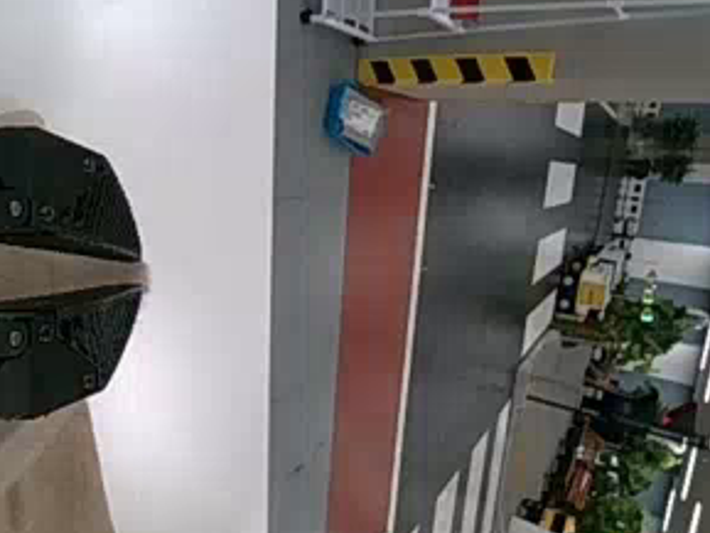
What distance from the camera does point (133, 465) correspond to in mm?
534

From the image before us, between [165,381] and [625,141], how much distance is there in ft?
44.567

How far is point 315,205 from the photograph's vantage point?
221.3 centimetres

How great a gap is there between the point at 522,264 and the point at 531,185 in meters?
0.856

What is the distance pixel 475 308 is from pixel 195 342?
13.813ft

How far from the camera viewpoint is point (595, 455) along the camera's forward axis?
38.248 feet

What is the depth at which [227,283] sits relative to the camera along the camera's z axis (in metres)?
0.617

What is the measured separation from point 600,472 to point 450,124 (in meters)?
10.493

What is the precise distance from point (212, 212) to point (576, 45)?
1771 millimetres

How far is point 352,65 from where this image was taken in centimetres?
228.8

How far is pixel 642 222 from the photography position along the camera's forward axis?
13.359 m

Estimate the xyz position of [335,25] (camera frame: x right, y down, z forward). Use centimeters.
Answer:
(-7.6, -89.9, 199.0)

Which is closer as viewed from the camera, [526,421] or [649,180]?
[526,421]

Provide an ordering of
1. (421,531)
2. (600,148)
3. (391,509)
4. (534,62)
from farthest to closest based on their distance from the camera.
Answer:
(600,148) → (421,531) → (391,509) → (534,62)

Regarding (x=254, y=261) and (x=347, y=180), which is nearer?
(x=254, y=261)

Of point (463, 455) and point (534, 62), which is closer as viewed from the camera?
point (534, 62)

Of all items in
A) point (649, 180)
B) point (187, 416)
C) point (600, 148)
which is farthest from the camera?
point (649, 180)

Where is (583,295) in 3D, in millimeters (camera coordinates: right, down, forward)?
(3511, 458, 8439)

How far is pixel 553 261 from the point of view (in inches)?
301.72

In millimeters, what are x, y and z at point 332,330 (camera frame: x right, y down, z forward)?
(-109, 303, 2525)

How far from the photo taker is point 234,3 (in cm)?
55.7

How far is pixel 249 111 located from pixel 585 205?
32.087ft

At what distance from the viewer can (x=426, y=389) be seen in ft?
12.556
